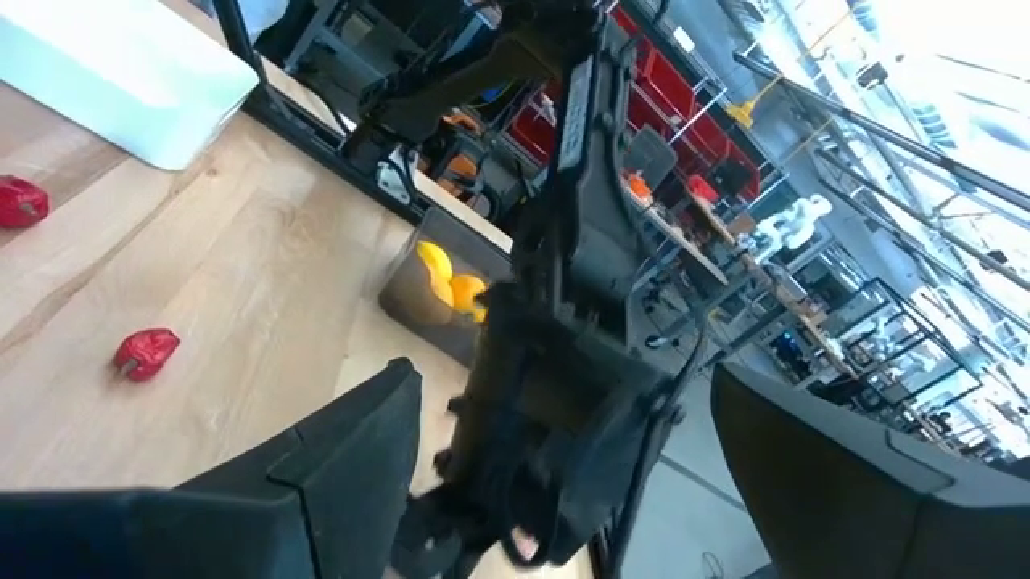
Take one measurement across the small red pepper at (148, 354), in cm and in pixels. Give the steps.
Actual span ≈ 2.6 cm
Edge pixels: (130, 336), (161, 367)
Span in pixels = √((161 − 130)² + (367 − 336)²) = 44 px
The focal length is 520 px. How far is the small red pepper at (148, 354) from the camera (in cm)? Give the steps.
Distance from the camera = focal length × actual span / span in pixels = 520 × 2.6 / 44 = 30.7 cm
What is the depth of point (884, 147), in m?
4.979
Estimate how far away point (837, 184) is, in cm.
515.9
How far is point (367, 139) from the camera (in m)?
0.679
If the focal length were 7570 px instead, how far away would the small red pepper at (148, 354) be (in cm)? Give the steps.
Distance from the camera = focal length × actual span / span in pixels = 7570 × 2.6 / 44 = 447.3 cm
